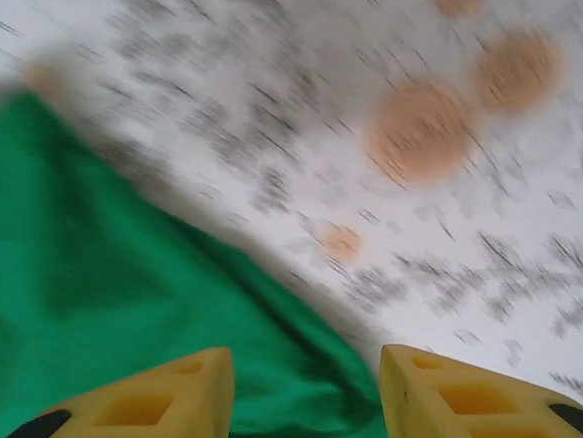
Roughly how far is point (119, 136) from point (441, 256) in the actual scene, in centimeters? 13.8 centimeters
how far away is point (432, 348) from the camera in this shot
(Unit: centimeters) 15.4 centimeters
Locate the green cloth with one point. (128, 275)
